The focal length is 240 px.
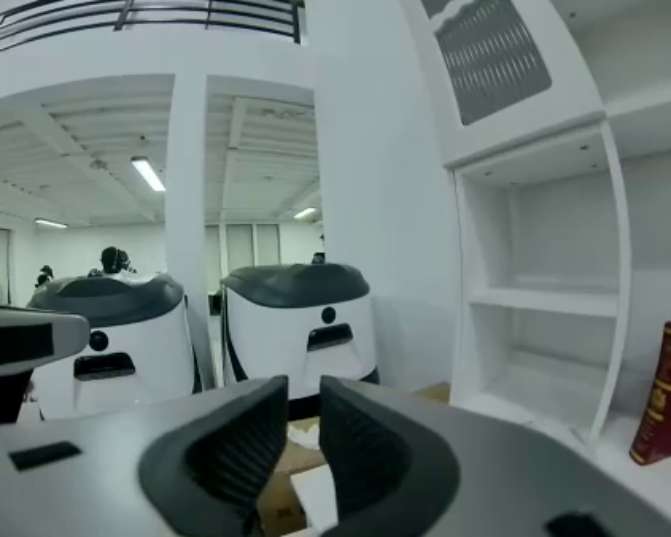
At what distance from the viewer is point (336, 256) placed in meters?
1.49

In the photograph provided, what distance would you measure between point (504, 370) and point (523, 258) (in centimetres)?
29.2

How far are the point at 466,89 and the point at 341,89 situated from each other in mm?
1154

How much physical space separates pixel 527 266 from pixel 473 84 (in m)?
0.44

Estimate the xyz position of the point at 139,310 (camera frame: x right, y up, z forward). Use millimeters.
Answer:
(-534, -123, 530)

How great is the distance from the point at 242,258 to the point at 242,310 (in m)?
4.70

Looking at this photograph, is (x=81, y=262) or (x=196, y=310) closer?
(x=196, y=310)

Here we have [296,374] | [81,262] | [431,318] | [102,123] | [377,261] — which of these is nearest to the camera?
[296,374]

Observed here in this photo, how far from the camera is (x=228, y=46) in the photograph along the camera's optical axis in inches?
48.31

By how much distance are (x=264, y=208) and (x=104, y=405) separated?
16.612ft

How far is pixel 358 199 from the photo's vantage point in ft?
4.02

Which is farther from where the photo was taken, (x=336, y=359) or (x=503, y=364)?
(x=336, y=359)

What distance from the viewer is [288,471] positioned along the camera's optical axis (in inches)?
16.30

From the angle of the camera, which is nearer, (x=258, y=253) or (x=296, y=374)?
(x=296, y=374)

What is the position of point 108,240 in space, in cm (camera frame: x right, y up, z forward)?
(-496.9, 57.4, 393.9)

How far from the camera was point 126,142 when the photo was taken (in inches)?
77.47

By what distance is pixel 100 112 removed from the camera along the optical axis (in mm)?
1389

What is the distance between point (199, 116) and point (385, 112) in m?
1.14

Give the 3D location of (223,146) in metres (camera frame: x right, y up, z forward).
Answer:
(-1.369, 1.521, 2.576)

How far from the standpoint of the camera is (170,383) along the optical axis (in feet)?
1.89

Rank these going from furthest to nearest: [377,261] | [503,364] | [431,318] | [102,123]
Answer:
[102,123] > [377,261] > [431,318] > [503,364]

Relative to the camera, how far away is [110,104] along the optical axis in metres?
1.35

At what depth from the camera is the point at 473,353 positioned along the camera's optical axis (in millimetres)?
471
